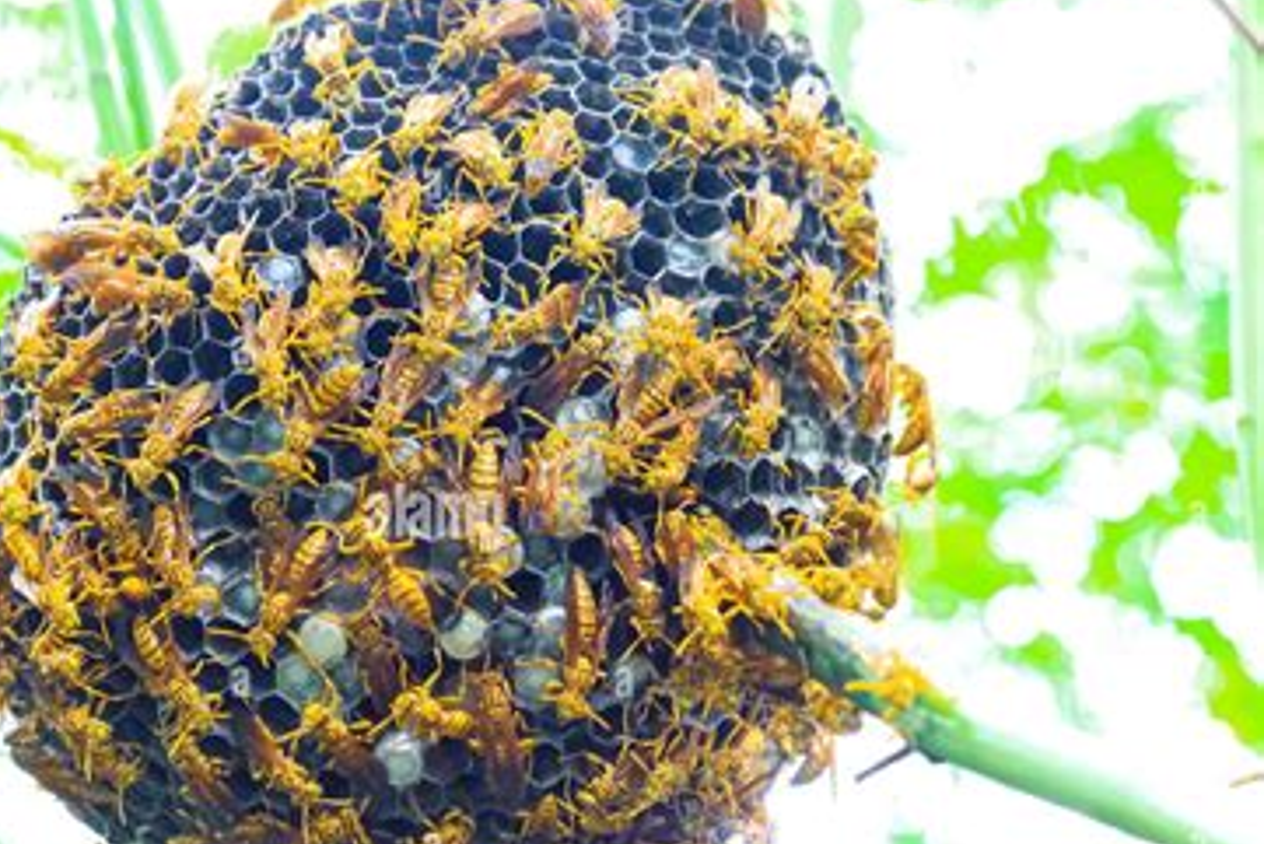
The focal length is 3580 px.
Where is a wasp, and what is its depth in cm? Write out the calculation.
Location: (579, 649)
Edges: (568, 719), (582, 572)
Size in pixels = √((582 - 568)² + (719 - 572)²) = 148 px
Real size ≈ 1.8 cm
Depth = focal length × real size / size in pixels = 3580 × 1.8 / 148 = 43.5 cm
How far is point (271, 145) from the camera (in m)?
0.45
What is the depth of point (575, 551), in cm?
44.2
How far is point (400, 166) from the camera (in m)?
0.45
